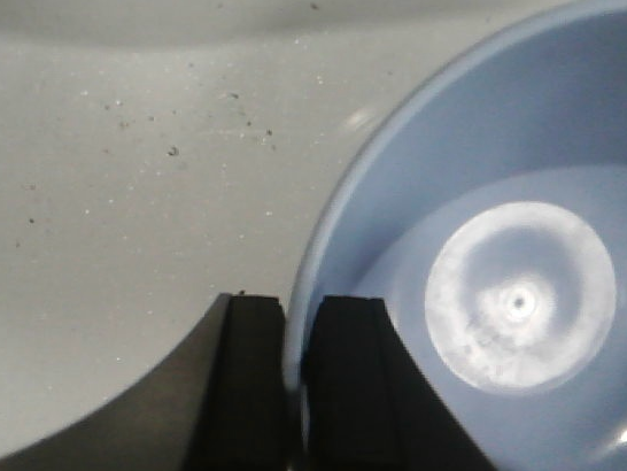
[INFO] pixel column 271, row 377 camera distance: 89 mm.
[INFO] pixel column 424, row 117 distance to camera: 103 mm.
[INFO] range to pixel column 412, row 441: 76 mm.
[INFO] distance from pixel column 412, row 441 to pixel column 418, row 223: 79 mm.
